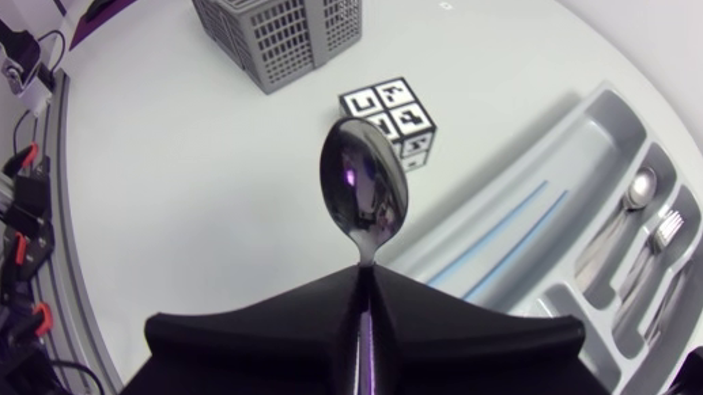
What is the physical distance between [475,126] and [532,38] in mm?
224

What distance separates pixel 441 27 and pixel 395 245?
12.04 inches

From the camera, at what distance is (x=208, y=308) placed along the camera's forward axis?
23.9 centimetres

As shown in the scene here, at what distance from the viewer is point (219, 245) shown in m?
0.26

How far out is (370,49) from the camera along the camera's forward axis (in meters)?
0.35

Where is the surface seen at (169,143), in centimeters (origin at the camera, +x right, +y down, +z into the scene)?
(-21.1, -6.1, 30.9)

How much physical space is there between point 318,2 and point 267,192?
0.19 meters

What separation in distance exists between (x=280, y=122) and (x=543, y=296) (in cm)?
29.8

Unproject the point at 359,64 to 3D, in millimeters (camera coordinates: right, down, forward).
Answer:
(8, -155, 337)

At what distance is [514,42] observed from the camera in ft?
1.16

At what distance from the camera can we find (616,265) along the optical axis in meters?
0.21

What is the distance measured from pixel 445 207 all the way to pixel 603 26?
0.53 meters

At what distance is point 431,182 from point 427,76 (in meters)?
0.14

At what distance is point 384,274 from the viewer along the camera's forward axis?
89mm

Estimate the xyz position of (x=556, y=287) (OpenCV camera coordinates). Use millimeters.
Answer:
(156, 70, 192)

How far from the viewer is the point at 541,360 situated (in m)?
0.04

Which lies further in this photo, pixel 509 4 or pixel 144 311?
pixel 509 4

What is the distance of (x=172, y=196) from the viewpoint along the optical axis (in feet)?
0.93

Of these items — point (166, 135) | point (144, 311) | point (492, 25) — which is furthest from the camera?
point (492, 25)

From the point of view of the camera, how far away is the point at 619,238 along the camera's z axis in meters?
0.23

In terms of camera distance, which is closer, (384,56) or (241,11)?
(241,11)

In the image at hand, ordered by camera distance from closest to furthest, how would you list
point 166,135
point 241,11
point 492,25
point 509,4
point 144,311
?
point 241,11 < point 144,311 < point 166,135 < point 492,25 < point 509,4
